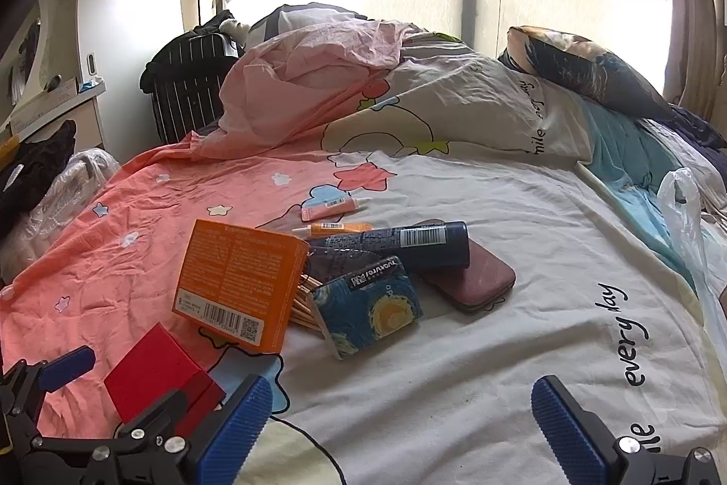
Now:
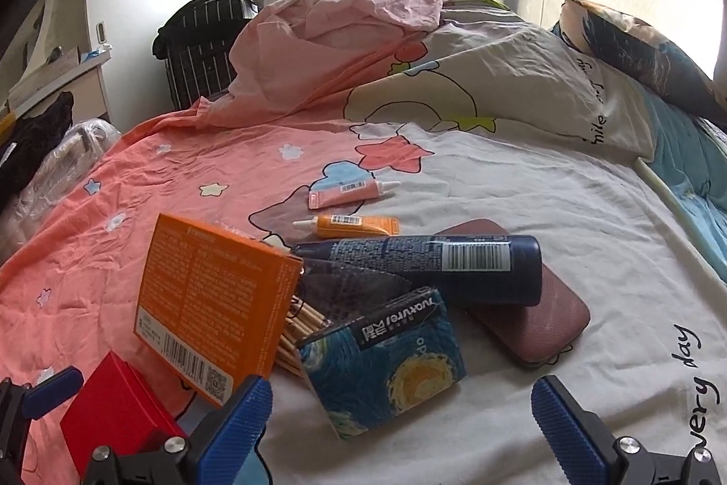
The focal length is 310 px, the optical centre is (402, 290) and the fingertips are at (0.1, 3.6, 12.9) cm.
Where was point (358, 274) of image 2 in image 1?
[345, 253]
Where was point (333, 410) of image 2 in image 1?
[334, 331]
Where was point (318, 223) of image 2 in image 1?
[312, 229]
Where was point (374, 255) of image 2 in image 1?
[355, 242]
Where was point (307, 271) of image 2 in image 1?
[311, 254]
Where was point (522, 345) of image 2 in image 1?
[462, 295]
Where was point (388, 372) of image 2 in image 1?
[369, 306]
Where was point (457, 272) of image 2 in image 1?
[411, 247]
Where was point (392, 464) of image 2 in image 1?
[376, 376]
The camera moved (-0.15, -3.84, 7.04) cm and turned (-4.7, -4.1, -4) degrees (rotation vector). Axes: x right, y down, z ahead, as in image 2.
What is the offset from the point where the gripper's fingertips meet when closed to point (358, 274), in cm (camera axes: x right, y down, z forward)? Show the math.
In image 1: (345, 253)
Lens distortion: small
With the camera's turn undone = (345, 253) rotated by (4.7, 4.1, 4) degrees = (371, 224)
Shift in y = 224 - 274 = -50 px
Pixels from centre = 224 - 290 = -66 px
Depth = (focal length × move down - pixels from centre × move ahead) / shift = (310 × (-3.84) - (-66) × 7.04) / (-50) = (-1190.4 - (-464.64)) / (-50) = -725.76 / (-50) = 14.5 cm
Right of the camera = (x - centre x) × depth / focal length = (358 - 402) × 14.5 / 310 = -2.1 cm
Down from the camera = (y - centre y) × depth / focal length = (274 - 290) × 14.5 / 310 = -0.7 cm
From the fingertips = (right, down, depth) - fingertips = (-2.1, -0.7, 14.5) - (0.1, 3.6, 12.9) = (-2.2, -4.3, 1.6) cm
Between the fingers? no
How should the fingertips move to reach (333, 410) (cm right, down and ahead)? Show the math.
In image 1: (334, 331)
Lens distortion: small
With the camera's turn undone = (334, 331) rotated by (4.7, 4.1, 4) degrees = (356, 301)
Shift in y = 301 - 410 = -109 px
Pixels from centre = 301 - 290 = 11 px
Depth = (focal length × move down - pixels from centre × move ahead) / shift = (310 × (-3.84) - 11 × 7.04) / (-109) = (-1190.4 - 77.44) / (-109) = -1267.84 / (-109) = 11.6 cm
Right of the camera ≈ -2.8 cm
Down from the camera ≈ 4.8 cm
From the fingertips = (right, down, depth) - fingertips = (-2.8, 4.8, 11.6) - (0.1, 3.6, 12.9) = (-2.9, 1.2, -1.3) cm
Between the fingers? maybe
